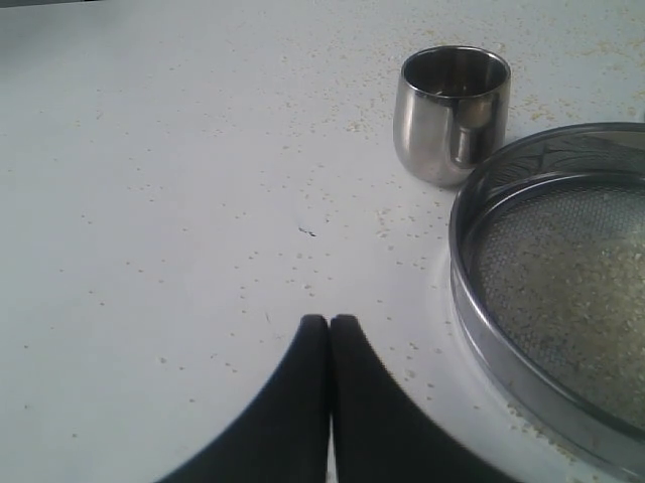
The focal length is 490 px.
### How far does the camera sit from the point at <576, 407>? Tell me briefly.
Looks like 19.1 cm.

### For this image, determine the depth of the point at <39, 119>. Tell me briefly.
The depth is 44.8 cm.

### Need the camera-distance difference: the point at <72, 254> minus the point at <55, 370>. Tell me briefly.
The gap is 6.1 cm.

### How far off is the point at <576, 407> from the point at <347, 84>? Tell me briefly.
About 33.5 cm, straight-line.

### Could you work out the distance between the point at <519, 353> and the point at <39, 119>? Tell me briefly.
They're about 43.6 cm apart.

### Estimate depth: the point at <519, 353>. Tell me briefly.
Roughly 20.5 cm.

